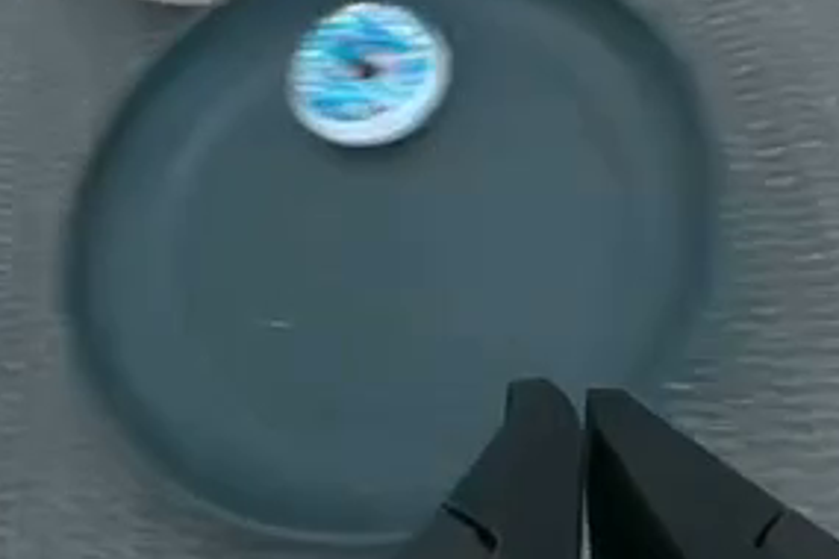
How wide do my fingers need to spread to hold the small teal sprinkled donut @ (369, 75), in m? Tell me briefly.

0.051 m or so.

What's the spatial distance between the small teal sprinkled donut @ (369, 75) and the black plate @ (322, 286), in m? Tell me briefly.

Just about 0.069 m.

